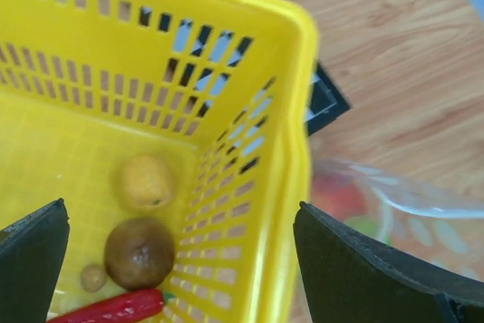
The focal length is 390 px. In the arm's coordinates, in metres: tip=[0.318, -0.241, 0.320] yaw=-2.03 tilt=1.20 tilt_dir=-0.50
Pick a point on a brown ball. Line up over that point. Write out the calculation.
Brown ball: pixel (139, 252)
Going straight down, the gripper lands at: (152, 260)
Gap right in the image ≈ -0.015 m
Gap up in the image ≈ 0.007 m
Image right, in the arm's axes = (cos(yaw), sin(yaw)) = (cos(-2.03), sin(-2.03)) = (-0.443, -0.896)
Image up, in the arm's axes = (-sin(yaw), cos(yaw)) = (0.896, -0.443)
Move = gap right * image right + gap up * image up = -0.015 * (-0.443, -0.896) + 0.007 * (0.896, -0.443) = (0.013, 0.010) m
New position = tip + move = (0.318, -0.241) + (0.013, 0.010) = (0.331, -0.231) m
Length of the move = sqrt(0.013^2 + 0.010^2) = 0.016 m
Lined up to begin with (within 0.02 m)? 0.016 < 0.02, so yes
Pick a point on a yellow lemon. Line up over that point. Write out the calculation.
Yellow lemon: pixel (146, 181)
Going straight down, the gripper lands at: (152, 260)
Gap right in the image ≈ -0.010 m
Gap up in the image ≈ 0.074 m
Image right, in the arm's axes = (cos(yaw), sin(yaw)) = (cos(-2.03), sin(-2.03)) = (-0.443, -0.896)
Image up, in the arm's axes = (-sin(yaw), cos(yaw)) = (0.896, -0.443)
Move = gap right * image right + gap up * image up = -0.010 * (-0.443, -0.896) + 0.074 * (0.896, -0.443) = (0.071, -0.024) m
New position = tip + move = (0.318, -0.241) + (0.071, -0.024) = (0.389, -0.265) m
Length of the move = sqrt(0.071^2 + (-0.024)^2) = 0.075 m
Lined up to begin with (within 0.02 m)? 0.075 >= 0.02, so no
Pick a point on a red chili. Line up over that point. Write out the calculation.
Red chili: pixel (106, 314)
Going straight down, the gripper lands at: (152, 260)
Gap right in the image ≈ -0.044 m
Gap up in the image ≈ -0.054 m
Image right, in the arm's axes = (cos(yaw), sin(yaw)) = (cos(-2.03), sin(-2.03)) = (-0.443, -0.896)
Image up, in the arm's axes = (-sin(yaw), cos(yaw)) = (0.896, -0.443)
Move = gap right * image right + gap up * image up = -0.044 * (-0.443, -0.896) + (-0.054) * (0.896, -0.443) = (-0.029, 0.063) m
New position = tip + move = (0.318, -0.241) + (-0.029, 0.063) = (0.289, -0.178) m
Length of the move = sqrt((-0.029)^2 + 0.063^2) = 0.069 m
Lined up to begin with (within 0.02 m)? 0.069 >= 0.02, so no
